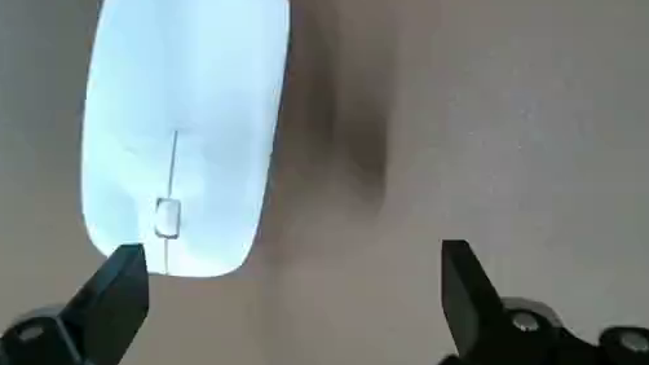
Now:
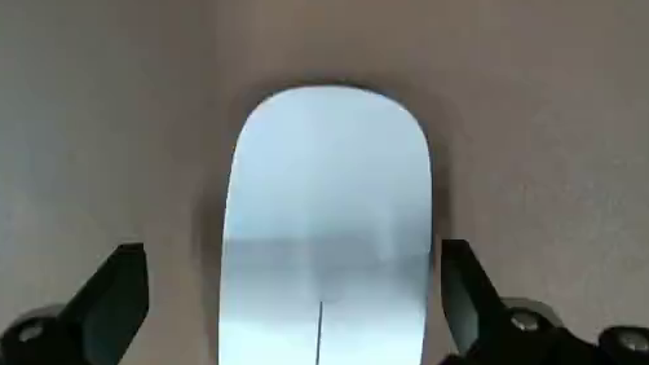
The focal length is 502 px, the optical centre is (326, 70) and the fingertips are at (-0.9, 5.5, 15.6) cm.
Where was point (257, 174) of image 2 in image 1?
[124, 22]
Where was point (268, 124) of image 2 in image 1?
out of view
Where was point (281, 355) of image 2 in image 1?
[137, 174]
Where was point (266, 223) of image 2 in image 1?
[129, 70]
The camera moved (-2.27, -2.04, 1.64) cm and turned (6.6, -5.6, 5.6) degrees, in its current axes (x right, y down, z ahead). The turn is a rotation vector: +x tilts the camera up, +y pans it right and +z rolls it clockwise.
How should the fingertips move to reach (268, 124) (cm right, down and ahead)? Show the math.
Match in image 1: out of view, so can't triangulate
Depth by eye ≈ 13.9 cm
Right of the camera = (x - centre x) × depth / focal length = (268 - 326) × 13.9 / 502 = -1.6 cm
Down from the camera = (y - centre y) × depth / focal length = (124 - 70) × 13.9 / 502 = 1.5 cm
Offset = (right, down, depth) - fingertips = (-1.6, 1.5, 13.9) - (-0.9, 5.5, 15.6) = (-0.7, -4.0, -1.7) cm
Is that point where the fingertips would close? no
